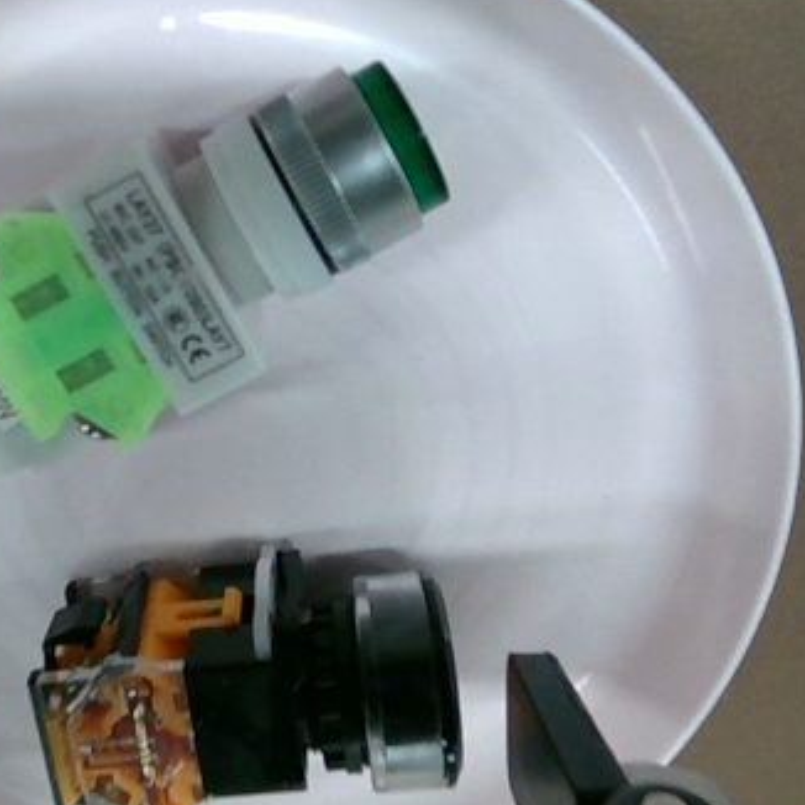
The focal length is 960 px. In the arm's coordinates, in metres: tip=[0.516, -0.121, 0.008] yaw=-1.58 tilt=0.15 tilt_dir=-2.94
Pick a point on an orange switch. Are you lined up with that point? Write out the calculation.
Orange switch: at (233, 704)
Going straight down, the gripper lands at: (223, 672)
Offset right in the image ≈ 0.002 m
Offset up in the image ≈ 0.005 m (as if seen from straight overhead; perspective puts the point's pixel below the landing spot)
Image right, in the arm's axes = (cos(yaw), sin(yaw)) = (cos(-1.58), sin(-1.58)) = (-0.009, -1.000)
Image up, in the arm's axes = (-sin(yaw), cos(yaw)) = (1.000, -0.009)
Move = offset right × image right + offset up × image up = 0.002 × (-0.009, -1.000) + 0.005 × (1.000, -0.009) = (0.005, -0.002) m
New position = tip + move = (0.516, -0.121) + (0.005, -0.002) = (0.521, -0.123) m
Distance to move = √(0.005² + (-0.002)²) = 0.005 m
Lined up (within 0.02 m)? 0.005 < 0.02, so yes
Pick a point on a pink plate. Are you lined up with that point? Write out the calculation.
Pink plate: at (653, 297)
Going straight down, the gripper lands at: (223, 672)
Offset right in the image ≈ 0.072 m
Offset up in the image ≈ 0.064 m
Image right, in the arm's axes = (cos(yaw), sin(yaw)) = (cos(-1.58), sin(-1.58)) = (-0.009, -1.000)
Image up, in the arm's axes = (-sin(yaw), cos(yaw)) = (1.000, -0.009)
Move = offset right × image right + offset up × image up = 0.072 × (-0.009, -1.000) + 0.064 × (1.000, -0.009) = (0.063, -0.073) m
New position = tip + move = (0.516, -0.121) + (0.063, -0.073) = (0.579, -0.194) m
Distance to move = √(0.063² + (-0.073)²) = 0.096 m
Lined up (within 0.02 m)? 0.096 ≥ 0.02, so no
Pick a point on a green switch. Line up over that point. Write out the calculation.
Green switch: at (196, 272)
Going straight down, the gripper lands at: (223, 672)
Offset right in the image ≈ -0.002 m
Offset up in the image ≈ 0.074 m
Image right, in the arm's axes = (cos(yaw), sin(yaw)) = (cos(-1.58), sin(-1.58)) = (-0.009, -1.000)
Image up, in the arm's axes = (-sin(yaw), cos(yaw)) = (1.000, -0.009)
Move = offset right × image right + offset up × image up = -0.002 × (-0.009, -1.000) + 0.074 × (1.000, -0.009) = (0.074, 0.001) m
New position = tip + move = (0.516, -0.121) + (0.074, 0.001) = (0.590, -0.120) m
Distance to move = √(0.074² + 0.001²) = 0.074 m
Lined up already (within 0.02 m)? 0.074 ≥ 0.02, so no
